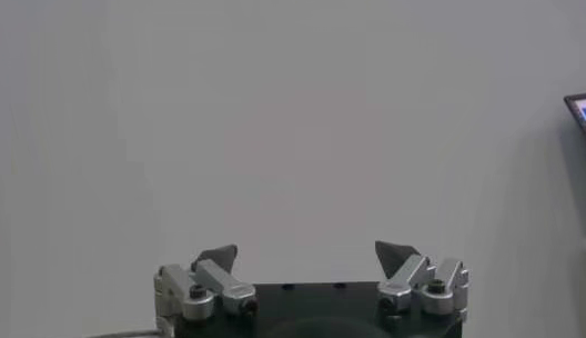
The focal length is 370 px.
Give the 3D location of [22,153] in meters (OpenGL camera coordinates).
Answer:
(-0.511, 0.028, -0.692)

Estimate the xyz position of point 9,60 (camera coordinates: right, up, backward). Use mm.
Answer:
(-551, 210, -712)

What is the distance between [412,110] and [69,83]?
65.3 cm

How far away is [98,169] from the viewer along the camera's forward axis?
2.254 ft

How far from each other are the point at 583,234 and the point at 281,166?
54.5cm

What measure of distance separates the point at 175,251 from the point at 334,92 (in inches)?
16.19

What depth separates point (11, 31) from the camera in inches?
28.23

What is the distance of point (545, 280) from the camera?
614mm

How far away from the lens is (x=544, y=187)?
2.106ft

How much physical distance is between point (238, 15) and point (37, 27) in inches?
15.63

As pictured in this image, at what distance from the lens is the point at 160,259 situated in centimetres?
66.5

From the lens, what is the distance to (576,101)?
628 millimetres

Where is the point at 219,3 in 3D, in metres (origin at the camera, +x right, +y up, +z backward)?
(-0.141, 0.316, -0.703)

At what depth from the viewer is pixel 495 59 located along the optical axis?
67.9 cm

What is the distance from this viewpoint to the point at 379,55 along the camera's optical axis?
0.682 meters

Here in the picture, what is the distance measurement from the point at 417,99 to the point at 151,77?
0.503m

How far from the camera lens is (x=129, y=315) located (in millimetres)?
653

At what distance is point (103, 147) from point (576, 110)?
0.853 metres
